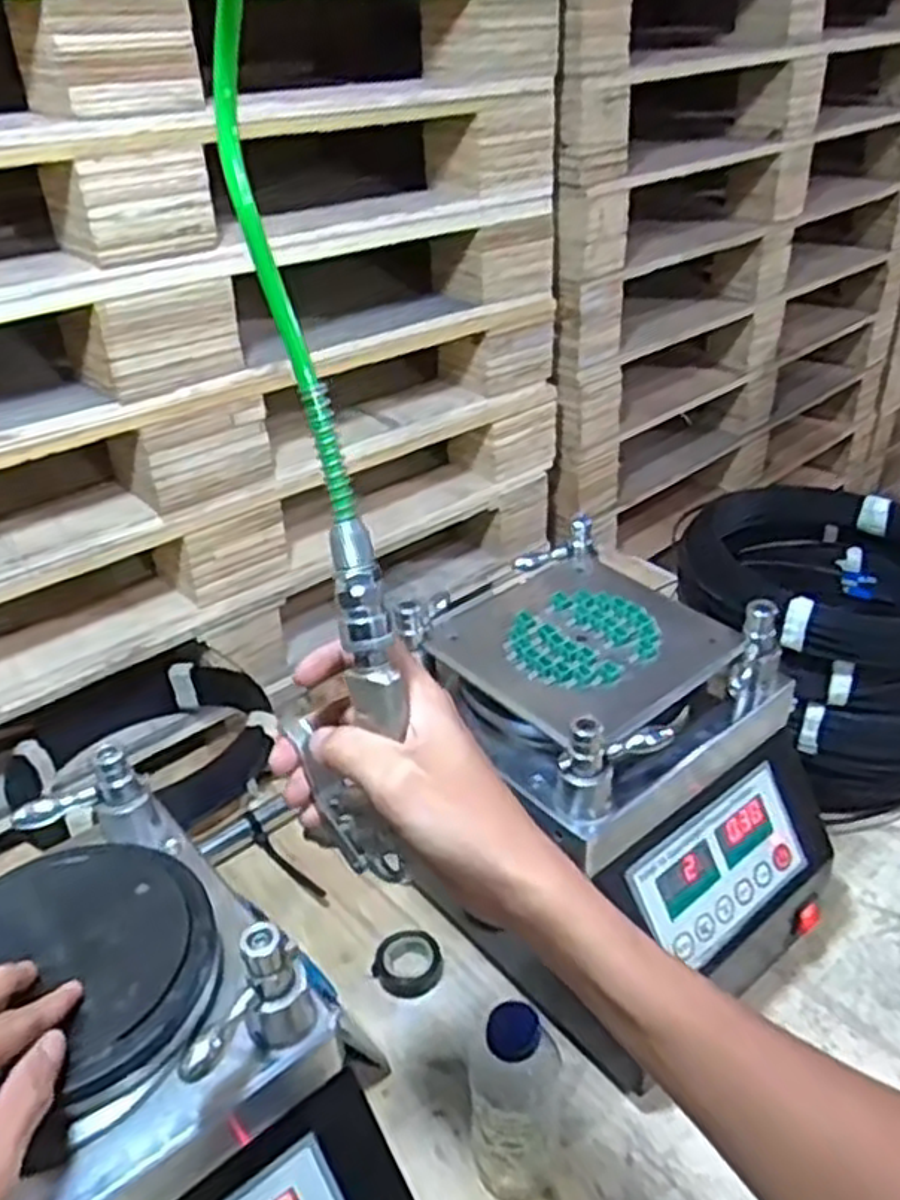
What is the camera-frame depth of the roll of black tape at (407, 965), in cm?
74.8
